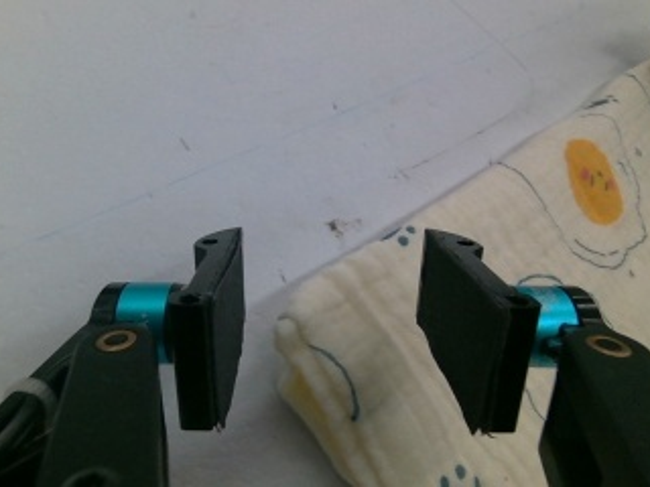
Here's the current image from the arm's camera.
The spot at pixel [496, 116] nearer to the lens than the spot at pixel [338, 187]? Write 1 for yes and 0 for no. Answer: 0
What's the camera's distance to the spot at pixel [437, 39]? No need to be exact. Answer: 23 cm
The spot at pixel [518, 376] — depth? No need to be exact. Answer: 8 cm
Looking at this photo, what's the depth of the spot at pixel [17, 31]? No need to be exact. Answer: 15 cm
